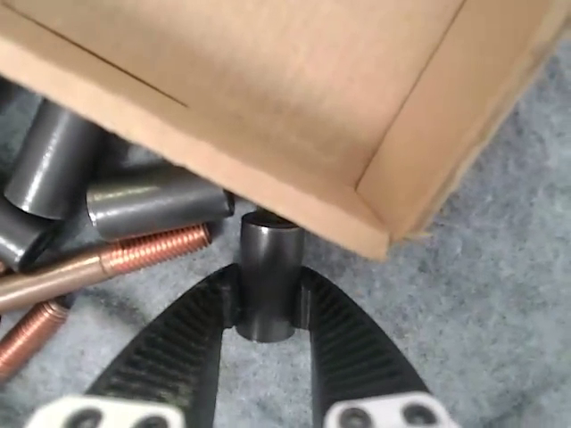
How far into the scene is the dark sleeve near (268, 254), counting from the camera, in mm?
About 106 millimetres.
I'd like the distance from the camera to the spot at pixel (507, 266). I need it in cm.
About 12.9 centimetres.
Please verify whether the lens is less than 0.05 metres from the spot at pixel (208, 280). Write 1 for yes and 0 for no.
0
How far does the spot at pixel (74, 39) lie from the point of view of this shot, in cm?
About 10.4 centimetres.
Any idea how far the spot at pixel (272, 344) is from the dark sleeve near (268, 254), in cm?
About 4.0 centimetres.
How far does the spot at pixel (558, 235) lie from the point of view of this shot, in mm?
About 127 millimetres.
